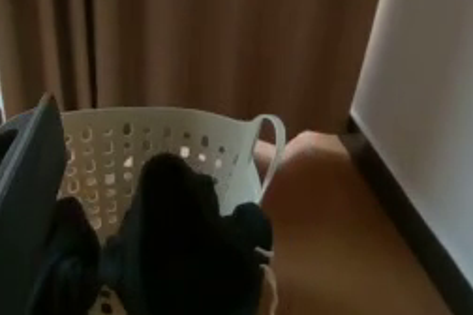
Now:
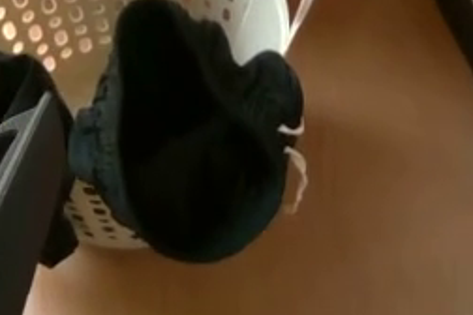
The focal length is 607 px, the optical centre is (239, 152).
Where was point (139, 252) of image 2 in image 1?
out of view
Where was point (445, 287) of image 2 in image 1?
out of view
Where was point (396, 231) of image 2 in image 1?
out of view
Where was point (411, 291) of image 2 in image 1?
out of view
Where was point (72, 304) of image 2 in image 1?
out of view
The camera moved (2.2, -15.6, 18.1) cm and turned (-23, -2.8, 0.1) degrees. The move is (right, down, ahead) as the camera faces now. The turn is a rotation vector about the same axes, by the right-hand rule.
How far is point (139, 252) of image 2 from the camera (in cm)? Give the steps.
Match in image 1: out of view, so can't triangulate
Estimated depth: about 83.1 cm
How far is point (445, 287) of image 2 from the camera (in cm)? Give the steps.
Match in image 1: out of view, so can't triangulate
Estimated depth: about 82.6 cm
